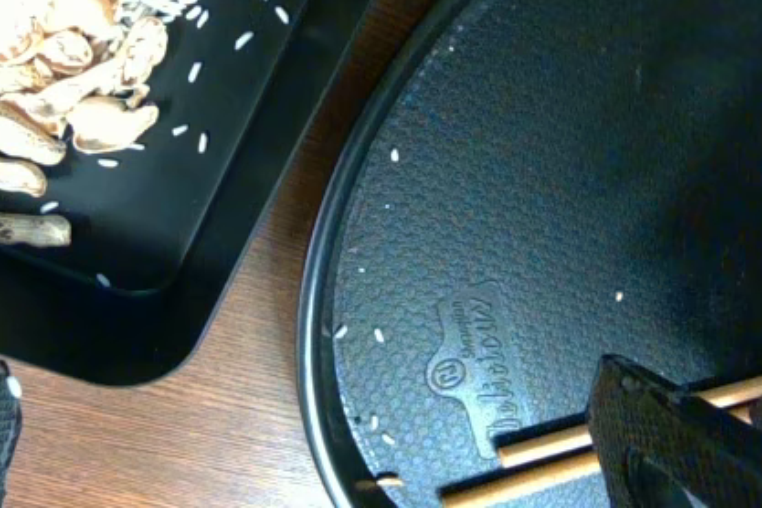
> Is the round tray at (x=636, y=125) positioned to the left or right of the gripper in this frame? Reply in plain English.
The round tray at (x=636, y=125) lies to the gripper's right.
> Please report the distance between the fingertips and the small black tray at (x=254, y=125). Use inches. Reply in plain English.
The small black tray at (x=254, y=125) lies roughly 4.8in from the fingertips.
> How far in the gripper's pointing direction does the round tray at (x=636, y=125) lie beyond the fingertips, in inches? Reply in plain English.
The approach-axis offset between the TCP and the round tray at (x=636, y=125) is 5.5in.
